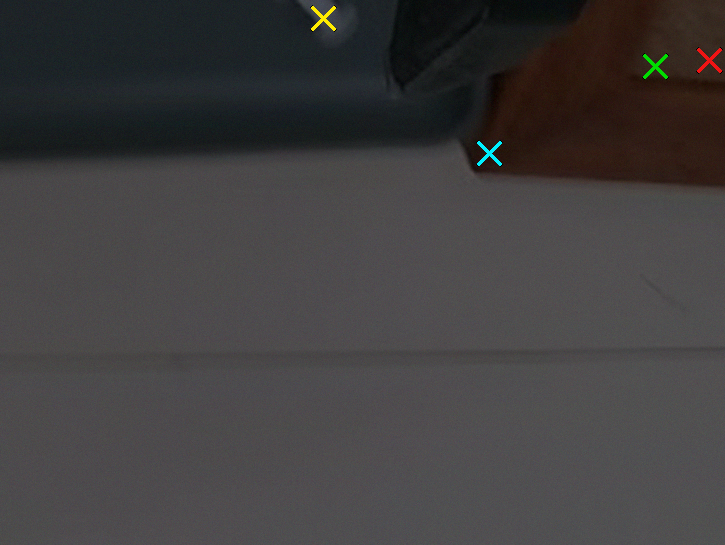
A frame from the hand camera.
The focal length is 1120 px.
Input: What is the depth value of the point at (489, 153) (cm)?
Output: 18.2 centimeters
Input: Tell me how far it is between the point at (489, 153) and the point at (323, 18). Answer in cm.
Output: 3.5 centimeters
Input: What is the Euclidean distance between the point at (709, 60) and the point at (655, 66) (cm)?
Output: 0.8 centimeters
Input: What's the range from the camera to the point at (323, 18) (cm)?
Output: 17.2 centimeters
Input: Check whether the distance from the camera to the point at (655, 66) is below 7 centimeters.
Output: Nope
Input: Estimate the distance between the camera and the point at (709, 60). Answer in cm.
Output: 17.3 centimeters
